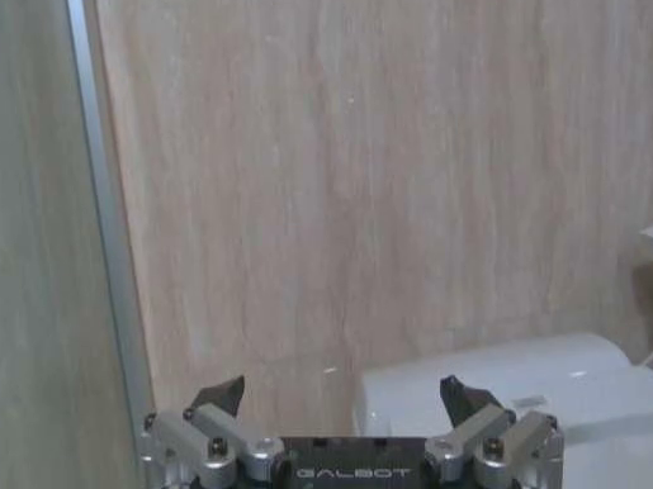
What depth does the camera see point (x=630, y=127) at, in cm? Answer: approx. 77.3 centimetres
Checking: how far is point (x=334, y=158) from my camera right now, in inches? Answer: approx. 29.1 inches
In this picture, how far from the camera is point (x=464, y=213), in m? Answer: approx. 0.768 metres
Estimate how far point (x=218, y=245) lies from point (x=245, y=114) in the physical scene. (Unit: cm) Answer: approx. 17.9 centimetres
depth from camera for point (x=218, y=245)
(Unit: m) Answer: approx. 0.741 metres
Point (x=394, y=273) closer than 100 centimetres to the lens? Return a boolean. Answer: true
